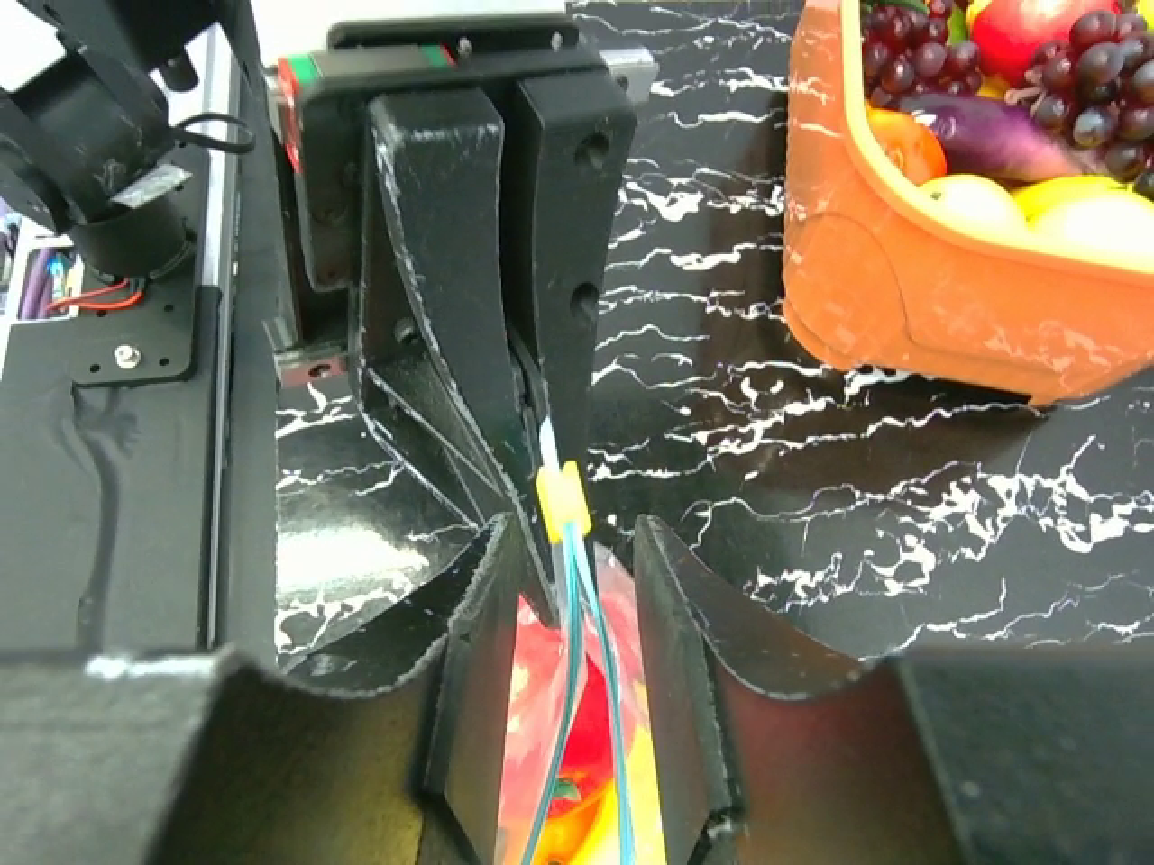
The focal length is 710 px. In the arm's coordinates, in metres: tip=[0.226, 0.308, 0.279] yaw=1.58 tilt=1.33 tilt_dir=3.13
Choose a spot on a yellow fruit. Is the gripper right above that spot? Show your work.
Yellow fruit: pixel (1039, 197)
Where the gripper would land: (568, 555)
Error right in the image ≈ 0.290 m
Error up in the image ≈ 0.264 m
Image right, in the arm's axes = (cos(yaw), sin(yaw)) = (cos(1.58), sin(1.58)) = (-0.009, 1.000)
Image up, in the arm's axes = (-sin(yaw), cos(yaw)) = (-1.000, -0.009)
Move = error right · image right + error up · image up = 0.290 · (-0.009, 1.000) + 0.264 · (-1.000, -0.009) = (-0.267, 0.288) m
Target = tip + move = (0.226, 0.308) + (-0.267, 0.288) = (-0.041, 0.596) m
Distance to move = √((-0.267)² + 0.288²) = 0.393 m
Lined up (within 0.02 m)? 0.393 ≥ 0.02, so no
